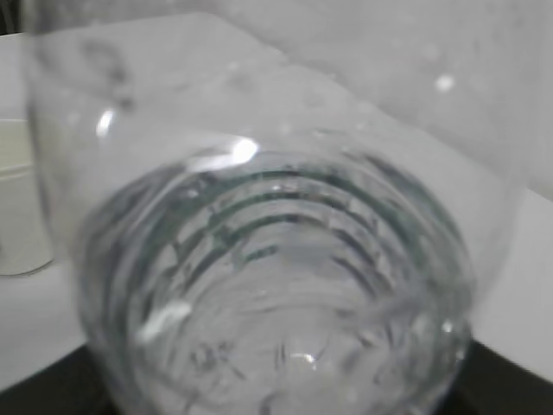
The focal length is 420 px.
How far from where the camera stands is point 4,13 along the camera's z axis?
1.119 m

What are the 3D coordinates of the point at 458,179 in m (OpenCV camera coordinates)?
(0.179, -0.012, 0.423)

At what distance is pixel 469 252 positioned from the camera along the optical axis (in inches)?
13.73

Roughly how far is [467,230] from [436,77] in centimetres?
18.1

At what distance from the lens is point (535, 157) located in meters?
0.413

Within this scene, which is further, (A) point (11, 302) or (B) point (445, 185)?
(B) point (445, 185)

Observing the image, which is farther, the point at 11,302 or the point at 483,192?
the point at 483,192

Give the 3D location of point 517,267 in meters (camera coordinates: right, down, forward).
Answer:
(0.191, 0.061, 0.343)

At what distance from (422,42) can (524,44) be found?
0.335 ft

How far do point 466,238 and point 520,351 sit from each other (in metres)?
0.103

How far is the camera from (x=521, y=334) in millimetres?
292

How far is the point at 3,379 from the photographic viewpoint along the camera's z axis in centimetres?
24.5

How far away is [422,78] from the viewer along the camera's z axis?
0.469 metres

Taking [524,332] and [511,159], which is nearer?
[524,332]

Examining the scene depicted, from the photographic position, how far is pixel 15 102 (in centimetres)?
50.2

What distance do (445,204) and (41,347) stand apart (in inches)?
13.19

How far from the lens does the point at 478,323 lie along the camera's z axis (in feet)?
0.975
